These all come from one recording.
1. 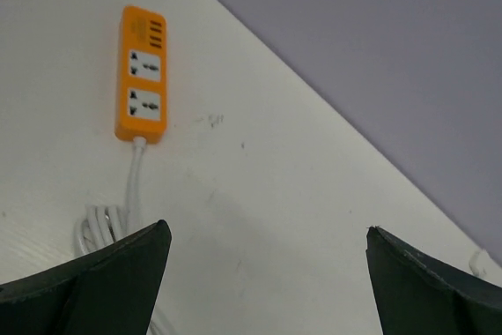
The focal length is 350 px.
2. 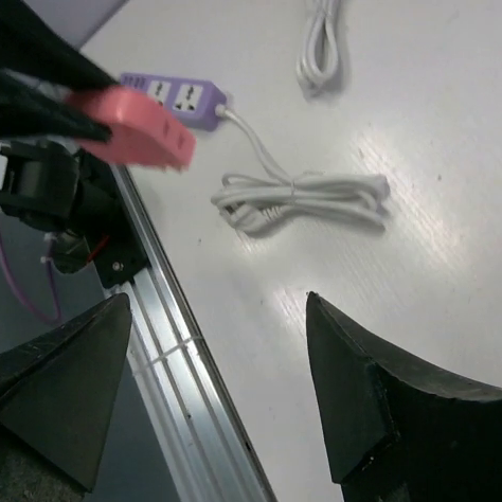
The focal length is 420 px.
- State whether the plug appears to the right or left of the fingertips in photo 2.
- left
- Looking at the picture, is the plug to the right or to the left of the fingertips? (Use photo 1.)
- left
